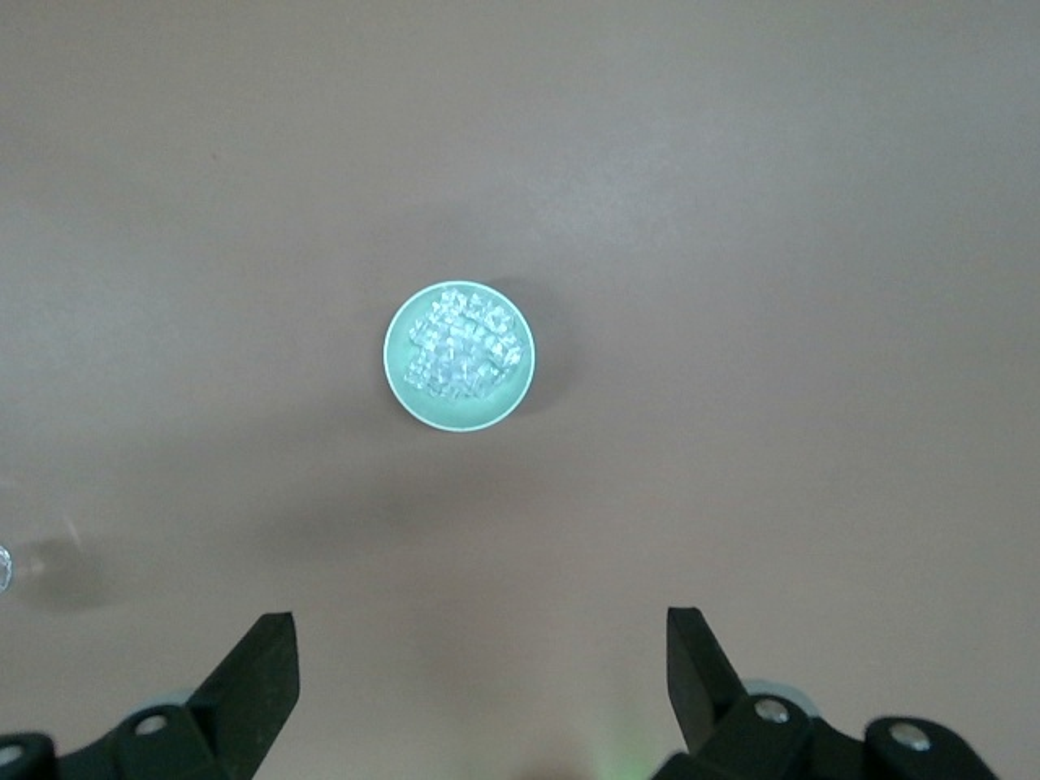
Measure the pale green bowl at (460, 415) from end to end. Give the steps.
Actual size ≈ 13.5 cm
Edges: (459, 281), (459, 431)
Size in the image = 431 - 281 = 150 px
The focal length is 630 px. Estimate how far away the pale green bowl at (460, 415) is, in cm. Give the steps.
Depth = focal length · actual size / size in the image = 630 · 13.5 / 150 = 56.7 cm
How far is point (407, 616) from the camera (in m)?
0.661
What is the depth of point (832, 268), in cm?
59.6
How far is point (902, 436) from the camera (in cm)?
62.4
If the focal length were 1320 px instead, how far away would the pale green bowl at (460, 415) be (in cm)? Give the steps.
Depth = focal length · actual size / size in the image = 1320 · 13.5 / 150 = 118.8 cm
